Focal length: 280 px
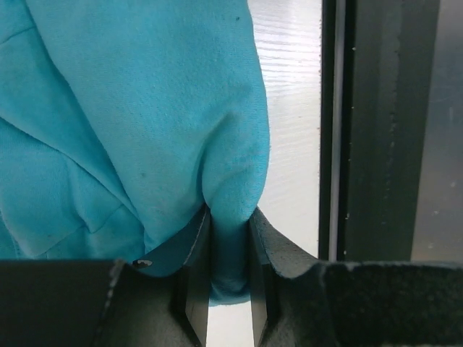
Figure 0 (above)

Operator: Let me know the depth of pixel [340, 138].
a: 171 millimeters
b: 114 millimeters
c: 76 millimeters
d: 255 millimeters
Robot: d
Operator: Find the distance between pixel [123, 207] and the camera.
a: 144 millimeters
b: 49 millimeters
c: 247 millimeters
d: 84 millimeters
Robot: a
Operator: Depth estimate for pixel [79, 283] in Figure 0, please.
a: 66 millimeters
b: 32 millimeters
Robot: b
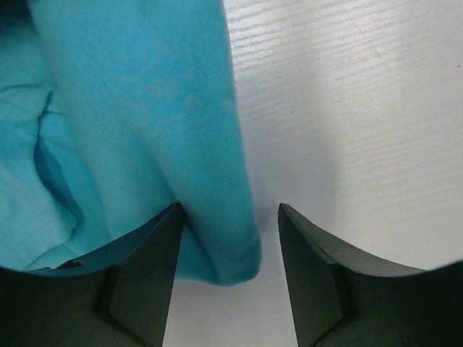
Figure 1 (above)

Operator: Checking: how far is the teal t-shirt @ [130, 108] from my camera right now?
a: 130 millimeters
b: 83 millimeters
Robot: a
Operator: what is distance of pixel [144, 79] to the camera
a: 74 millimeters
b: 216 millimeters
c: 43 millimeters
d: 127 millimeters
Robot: d
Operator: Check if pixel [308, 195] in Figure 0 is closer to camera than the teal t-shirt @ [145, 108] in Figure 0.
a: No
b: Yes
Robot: a
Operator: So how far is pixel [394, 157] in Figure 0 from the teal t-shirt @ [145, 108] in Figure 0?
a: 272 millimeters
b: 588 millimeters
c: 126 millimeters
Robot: a
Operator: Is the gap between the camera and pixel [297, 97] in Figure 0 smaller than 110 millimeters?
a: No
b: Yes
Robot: a
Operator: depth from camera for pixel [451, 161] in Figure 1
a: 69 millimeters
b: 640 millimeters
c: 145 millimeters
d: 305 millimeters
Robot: c
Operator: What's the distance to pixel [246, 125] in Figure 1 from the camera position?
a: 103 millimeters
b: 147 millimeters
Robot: b
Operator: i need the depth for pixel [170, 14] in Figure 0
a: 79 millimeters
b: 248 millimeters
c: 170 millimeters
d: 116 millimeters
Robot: d
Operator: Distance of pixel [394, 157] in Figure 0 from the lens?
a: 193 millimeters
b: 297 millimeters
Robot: b
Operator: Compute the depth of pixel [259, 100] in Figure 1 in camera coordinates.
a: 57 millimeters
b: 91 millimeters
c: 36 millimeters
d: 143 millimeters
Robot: d
